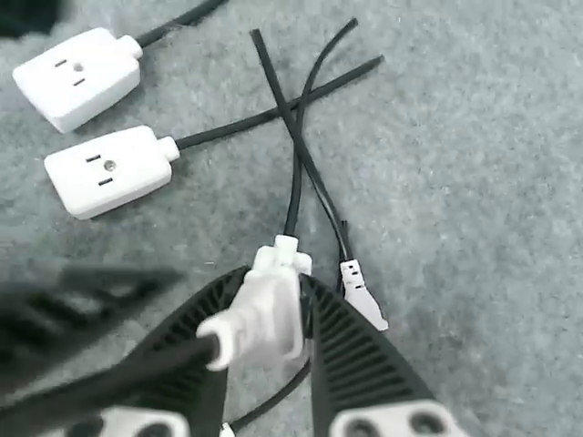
[INFO] the spot at pixel 382,395 observed depth (inches): 3
[INFO] the spot at pixel 473,102 z-depth (inches): 10
[INFO] the plug @ 260,315 to the spot at pixel 506,163 dist (inches): 9
[INFO] measured distance the spot at pixel 382,395 to the spot at pixel 230,111 (inches): 7
[INFO] the spot at pixel 209,74 ↔ the spot at pixel 327,143 distance (inches): 3
[INFO] the spot at pixel 493,81 camera range (inches): 10
